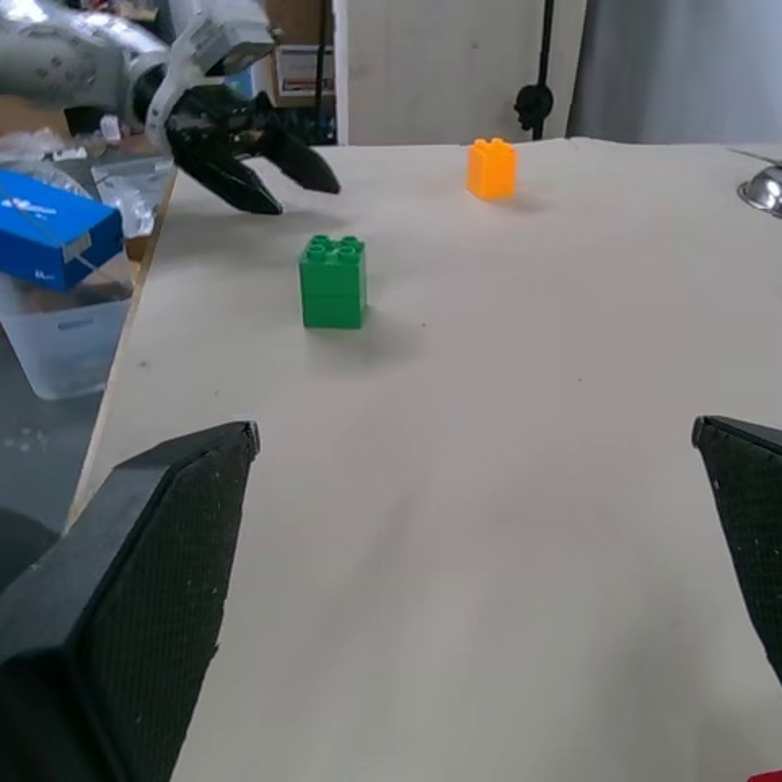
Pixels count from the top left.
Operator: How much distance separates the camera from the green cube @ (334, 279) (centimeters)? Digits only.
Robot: 33.3
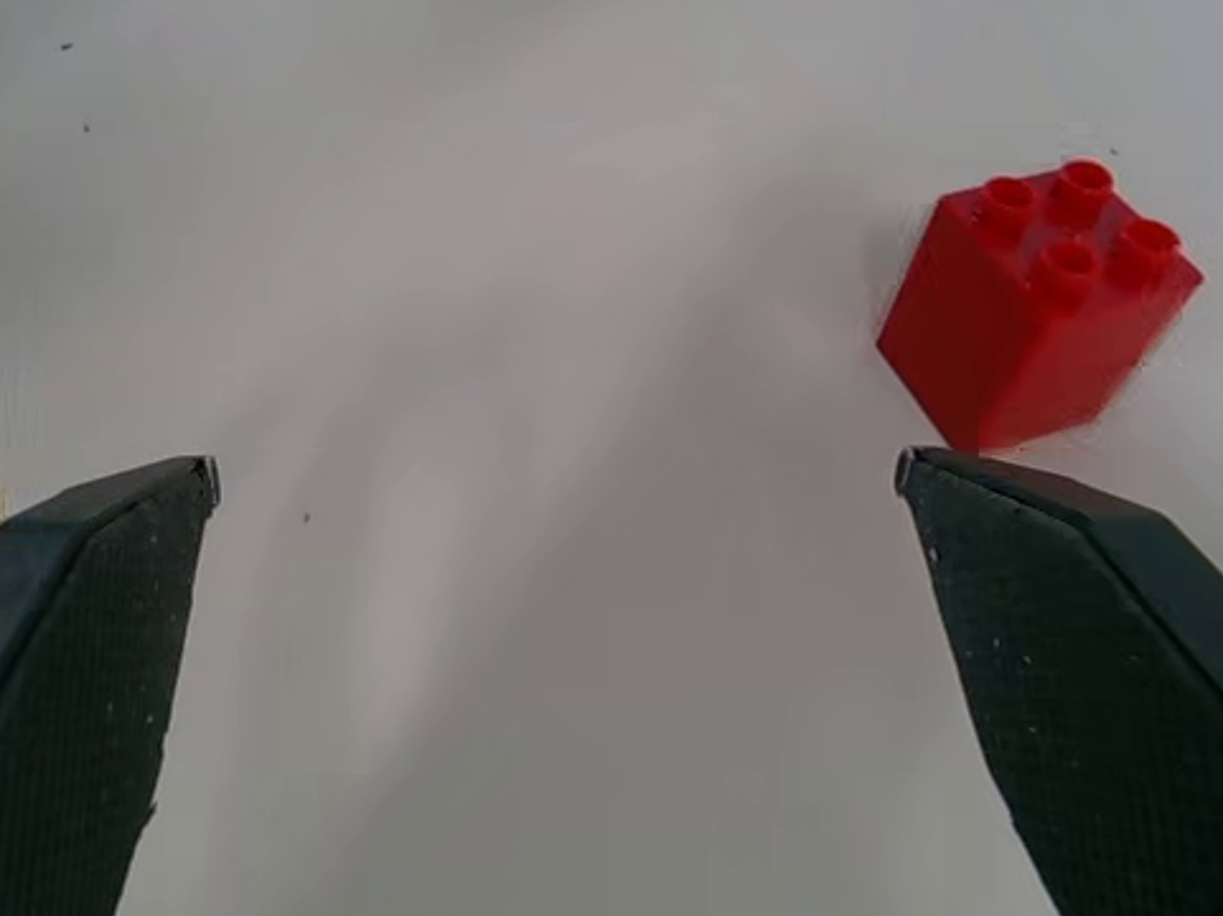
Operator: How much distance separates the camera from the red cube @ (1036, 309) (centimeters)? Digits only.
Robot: 15.8
